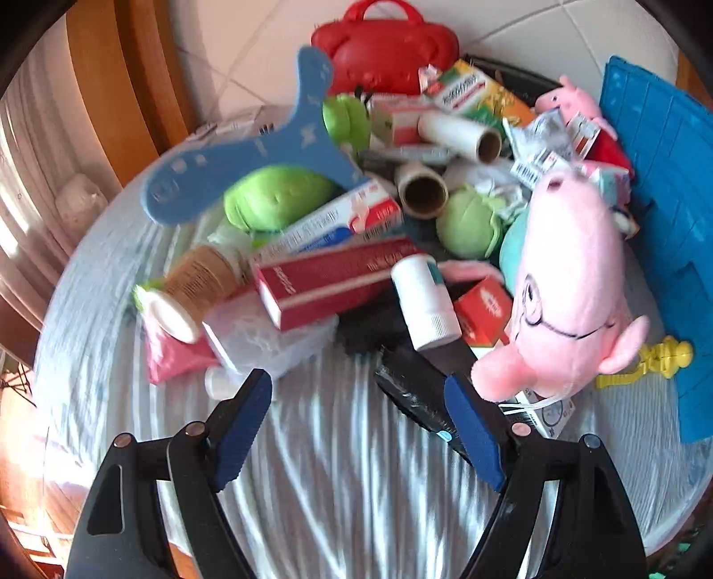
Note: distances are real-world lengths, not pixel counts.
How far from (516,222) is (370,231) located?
0.395 ft

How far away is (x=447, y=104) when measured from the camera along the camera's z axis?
265 mm

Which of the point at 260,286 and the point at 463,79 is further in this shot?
the point at 463,79

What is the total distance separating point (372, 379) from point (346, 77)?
53.9 cm

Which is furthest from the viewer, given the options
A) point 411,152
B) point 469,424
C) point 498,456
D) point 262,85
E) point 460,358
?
point 262,85

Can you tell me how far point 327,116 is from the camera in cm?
23.4

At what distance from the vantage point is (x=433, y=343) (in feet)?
0.568

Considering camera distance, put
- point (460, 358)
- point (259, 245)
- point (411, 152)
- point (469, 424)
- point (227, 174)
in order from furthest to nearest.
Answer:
point (411, 152) > point (259, 245) > point (460, 358) > point (227, 174) > point (469, 424)

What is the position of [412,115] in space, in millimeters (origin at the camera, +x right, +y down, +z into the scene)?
(70, -227, 274)

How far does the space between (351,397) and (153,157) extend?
913 millimetres

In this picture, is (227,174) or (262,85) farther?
(262,85)

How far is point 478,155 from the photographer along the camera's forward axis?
0.241 metres

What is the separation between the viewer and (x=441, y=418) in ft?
0.536

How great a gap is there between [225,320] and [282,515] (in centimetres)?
14.6

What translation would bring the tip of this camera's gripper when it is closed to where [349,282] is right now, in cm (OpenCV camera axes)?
(-0.4, -4.7, 5.7)

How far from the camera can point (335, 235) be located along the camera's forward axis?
0.210 metres

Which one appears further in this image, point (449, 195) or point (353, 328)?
point (449, 195)

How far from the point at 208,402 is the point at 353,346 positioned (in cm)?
12.7

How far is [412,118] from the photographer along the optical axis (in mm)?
276

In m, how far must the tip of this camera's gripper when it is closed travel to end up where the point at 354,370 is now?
0.077

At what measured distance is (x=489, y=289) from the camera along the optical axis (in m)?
0.176

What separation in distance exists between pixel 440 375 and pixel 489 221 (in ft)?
0.450

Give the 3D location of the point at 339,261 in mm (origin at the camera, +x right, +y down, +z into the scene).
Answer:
(-11, -28, 197)

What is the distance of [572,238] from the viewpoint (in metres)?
0.083

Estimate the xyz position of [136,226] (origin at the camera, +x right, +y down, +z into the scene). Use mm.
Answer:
(-367, -124, 338)

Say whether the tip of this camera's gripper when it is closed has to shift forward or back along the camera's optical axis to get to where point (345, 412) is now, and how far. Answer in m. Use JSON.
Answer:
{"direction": "forward", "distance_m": 0.056}

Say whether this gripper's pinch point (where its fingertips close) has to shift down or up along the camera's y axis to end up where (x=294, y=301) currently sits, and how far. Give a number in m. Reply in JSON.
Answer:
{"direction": "up", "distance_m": 0.034}
